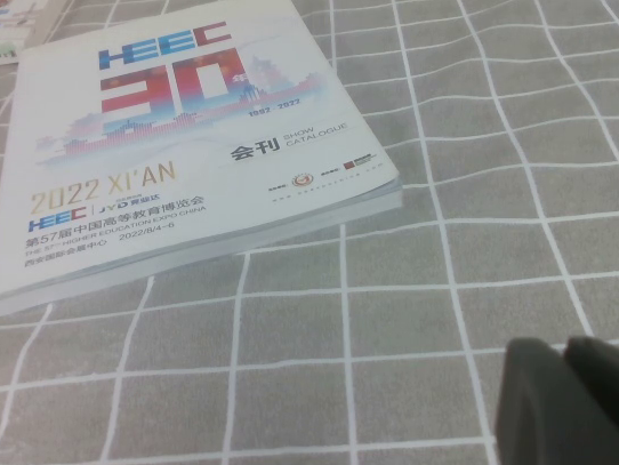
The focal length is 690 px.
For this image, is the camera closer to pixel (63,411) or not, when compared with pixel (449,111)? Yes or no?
Yes

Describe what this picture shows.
A thick show catalogue with a white cover lies on a grey cloth with white grid lines, with part of another printed item at the top left and a dark shape at the lower right.

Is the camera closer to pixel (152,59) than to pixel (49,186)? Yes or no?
No

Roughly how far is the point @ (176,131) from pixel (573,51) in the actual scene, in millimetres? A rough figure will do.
Around 237 mm.

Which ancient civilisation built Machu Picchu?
The Inca

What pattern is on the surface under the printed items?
White grid lines on grey

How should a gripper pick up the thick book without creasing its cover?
Grip it firmly across its thickness

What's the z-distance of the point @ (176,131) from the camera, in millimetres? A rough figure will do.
About 395 mm from the camera.

